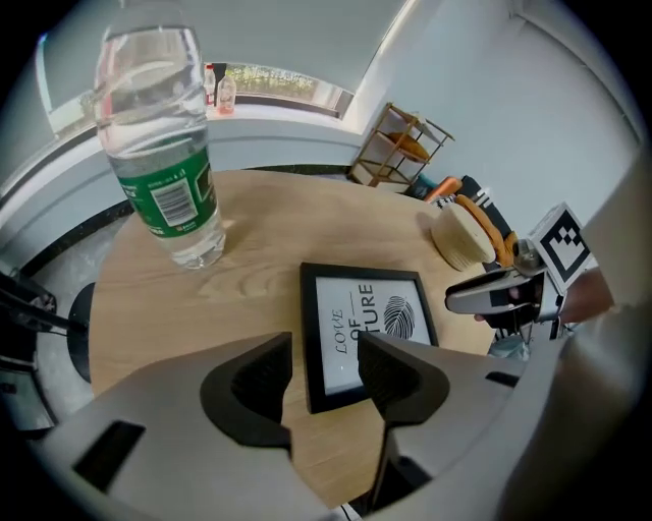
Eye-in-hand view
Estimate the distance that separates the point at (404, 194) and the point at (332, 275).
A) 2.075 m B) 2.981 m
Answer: A
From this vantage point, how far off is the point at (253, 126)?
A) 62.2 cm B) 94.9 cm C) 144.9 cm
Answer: A
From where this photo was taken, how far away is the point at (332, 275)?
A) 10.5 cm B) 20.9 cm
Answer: B
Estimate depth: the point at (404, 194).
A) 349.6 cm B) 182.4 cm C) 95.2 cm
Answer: B
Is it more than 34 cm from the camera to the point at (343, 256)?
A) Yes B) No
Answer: B
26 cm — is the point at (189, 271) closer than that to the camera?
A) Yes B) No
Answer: A
